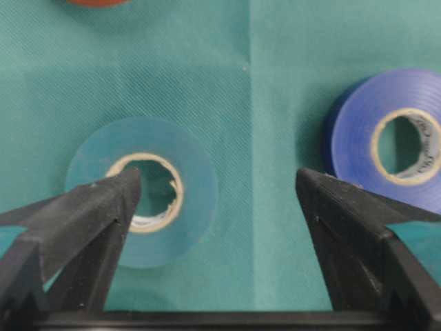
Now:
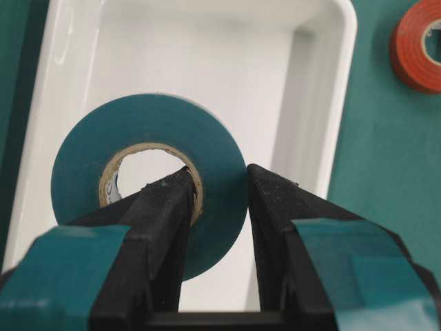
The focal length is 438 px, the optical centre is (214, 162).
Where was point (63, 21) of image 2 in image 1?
out of view
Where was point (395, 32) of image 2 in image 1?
out of view
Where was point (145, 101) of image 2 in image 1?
moved
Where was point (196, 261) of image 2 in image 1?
moved
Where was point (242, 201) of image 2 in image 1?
moved
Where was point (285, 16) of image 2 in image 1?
out of view
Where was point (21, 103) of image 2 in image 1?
out of view
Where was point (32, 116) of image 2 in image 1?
out of view
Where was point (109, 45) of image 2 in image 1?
out of view
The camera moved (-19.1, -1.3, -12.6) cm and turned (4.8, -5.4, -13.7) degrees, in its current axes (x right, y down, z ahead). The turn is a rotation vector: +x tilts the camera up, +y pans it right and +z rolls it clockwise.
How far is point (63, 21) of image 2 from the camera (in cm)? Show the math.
Match in image 1: out of view, so can't triangulate
Depth by eye ≈ 32.9 cm
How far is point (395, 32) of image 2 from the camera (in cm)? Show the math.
Match in image 1: out of view, so can't triangulate
Depth by eye ≈ 34.4 cm
